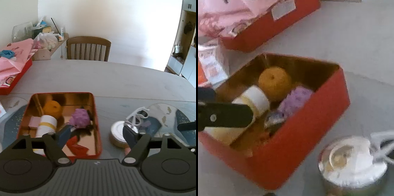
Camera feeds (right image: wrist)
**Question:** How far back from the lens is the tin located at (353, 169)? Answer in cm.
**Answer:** 25.5 centimetres

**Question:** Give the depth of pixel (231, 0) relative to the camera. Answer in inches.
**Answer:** 20.8 inches

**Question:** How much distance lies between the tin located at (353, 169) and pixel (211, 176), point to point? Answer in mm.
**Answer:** 212 millimetres

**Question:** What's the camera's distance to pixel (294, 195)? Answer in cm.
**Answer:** 28.8 centimetres

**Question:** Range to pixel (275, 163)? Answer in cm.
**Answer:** 28.8 centimetres

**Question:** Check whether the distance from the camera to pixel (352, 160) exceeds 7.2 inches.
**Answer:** yes

